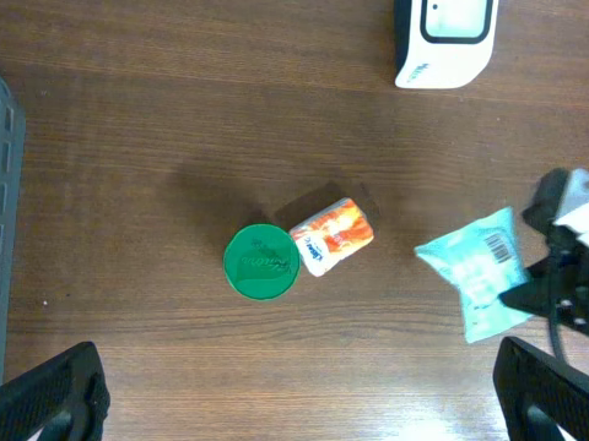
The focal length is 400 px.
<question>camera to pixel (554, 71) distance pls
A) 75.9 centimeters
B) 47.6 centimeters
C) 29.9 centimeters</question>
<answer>B</answer>
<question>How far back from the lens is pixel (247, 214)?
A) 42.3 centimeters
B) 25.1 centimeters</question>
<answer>A</answer>
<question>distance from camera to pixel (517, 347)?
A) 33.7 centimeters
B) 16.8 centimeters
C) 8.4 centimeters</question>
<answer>C</answer>
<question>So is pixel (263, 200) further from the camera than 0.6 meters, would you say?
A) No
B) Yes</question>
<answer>A</answer>
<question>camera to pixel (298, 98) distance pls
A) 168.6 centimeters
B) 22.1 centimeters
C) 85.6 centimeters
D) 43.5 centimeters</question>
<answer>D</answer>
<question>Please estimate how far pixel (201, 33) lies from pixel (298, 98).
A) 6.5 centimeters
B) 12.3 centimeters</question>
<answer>B</answer>
